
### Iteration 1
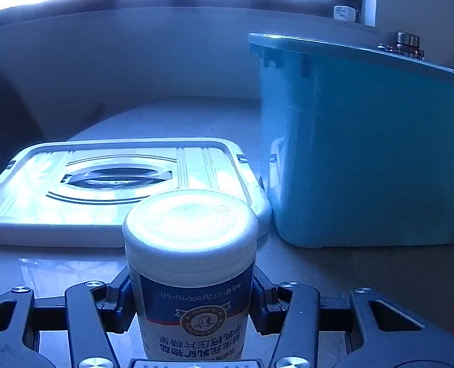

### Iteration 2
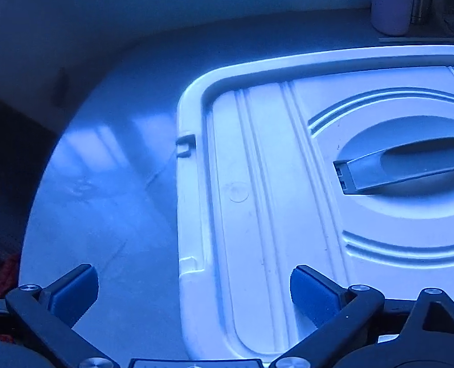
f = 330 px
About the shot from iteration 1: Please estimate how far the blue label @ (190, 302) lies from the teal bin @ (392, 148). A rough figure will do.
204 mm.
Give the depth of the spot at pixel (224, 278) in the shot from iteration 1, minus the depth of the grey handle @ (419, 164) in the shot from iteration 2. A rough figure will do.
-83 mm.
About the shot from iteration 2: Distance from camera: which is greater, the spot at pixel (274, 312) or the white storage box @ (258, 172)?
The white storage box @ (258, 172).
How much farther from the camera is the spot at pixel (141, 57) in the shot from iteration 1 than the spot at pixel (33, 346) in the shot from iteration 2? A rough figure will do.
735 mm.
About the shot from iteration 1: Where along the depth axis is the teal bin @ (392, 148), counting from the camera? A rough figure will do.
234 mm.
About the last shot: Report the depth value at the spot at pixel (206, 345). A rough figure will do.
140 mm.
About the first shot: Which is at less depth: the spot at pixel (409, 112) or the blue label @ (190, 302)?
The blue label @ (190, 302).
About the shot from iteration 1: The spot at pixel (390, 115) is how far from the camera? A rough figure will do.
218 mm.
